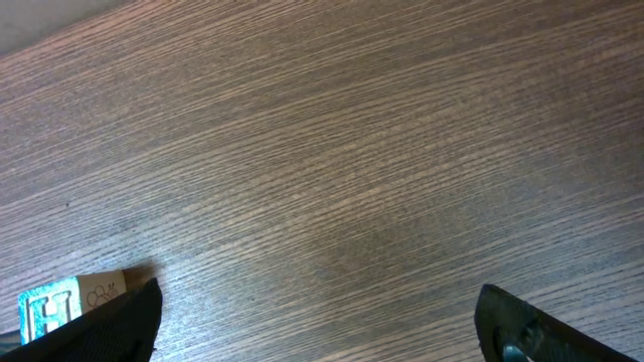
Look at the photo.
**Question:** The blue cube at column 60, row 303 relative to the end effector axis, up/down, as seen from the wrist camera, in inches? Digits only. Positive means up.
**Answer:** -1.5

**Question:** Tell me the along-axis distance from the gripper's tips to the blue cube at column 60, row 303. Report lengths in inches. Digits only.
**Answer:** 1.4

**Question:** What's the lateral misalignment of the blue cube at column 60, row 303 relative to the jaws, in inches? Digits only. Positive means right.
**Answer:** -4.6

